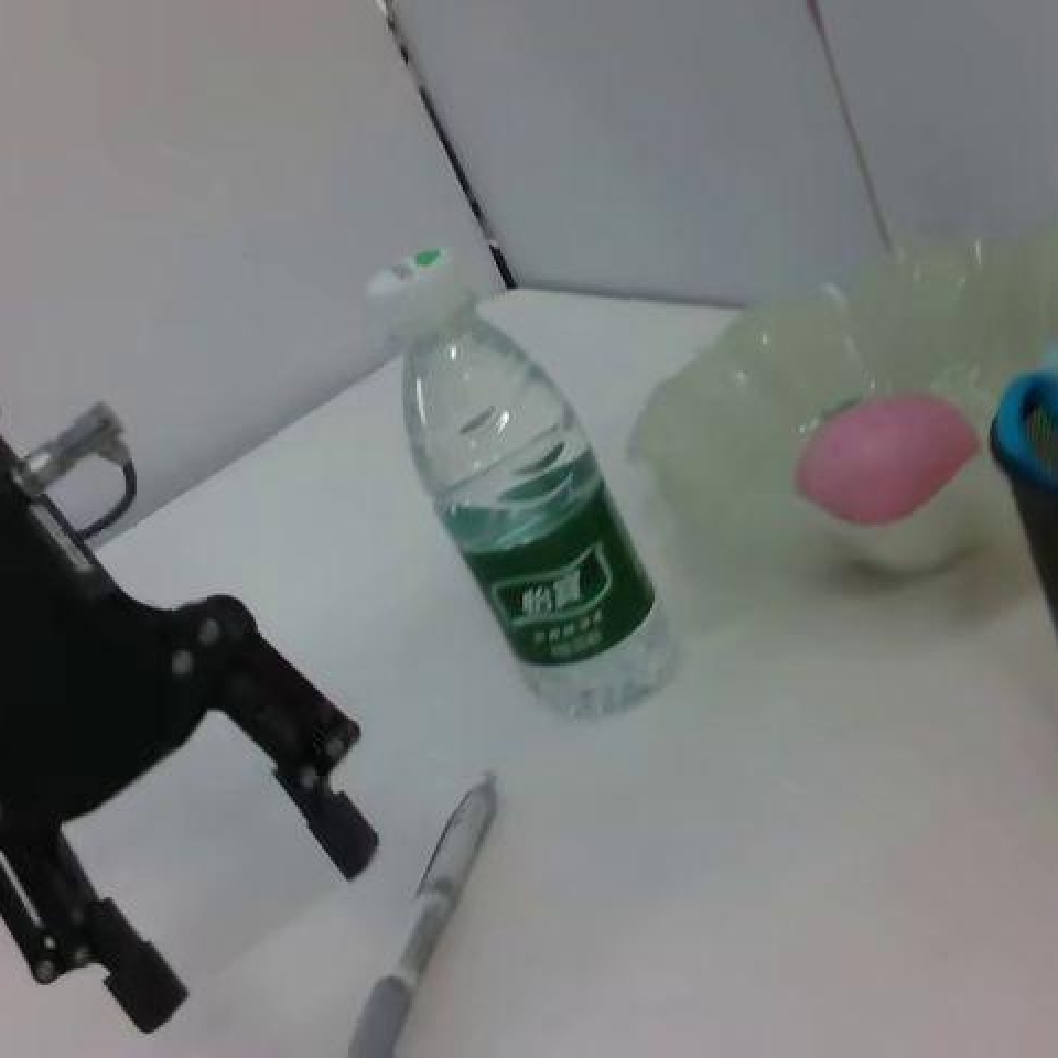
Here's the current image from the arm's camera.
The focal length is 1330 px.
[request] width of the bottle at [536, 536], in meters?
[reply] 0.058 m
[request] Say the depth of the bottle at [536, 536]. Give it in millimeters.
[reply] 453 mm
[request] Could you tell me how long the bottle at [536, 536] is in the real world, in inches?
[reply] 7.1 in
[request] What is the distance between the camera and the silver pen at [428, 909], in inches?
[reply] 17.1 in
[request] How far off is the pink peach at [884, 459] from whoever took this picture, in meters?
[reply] 0.463 m
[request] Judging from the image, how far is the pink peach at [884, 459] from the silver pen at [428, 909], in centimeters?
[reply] 21.7 cm
